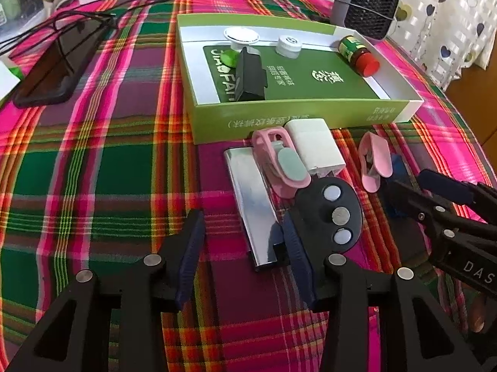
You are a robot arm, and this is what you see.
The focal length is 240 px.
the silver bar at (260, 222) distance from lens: 125 mm
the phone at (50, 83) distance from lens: 159 mm
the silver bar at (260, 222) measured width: 19 mm
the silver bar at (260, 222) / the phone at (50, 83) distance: 219 mm
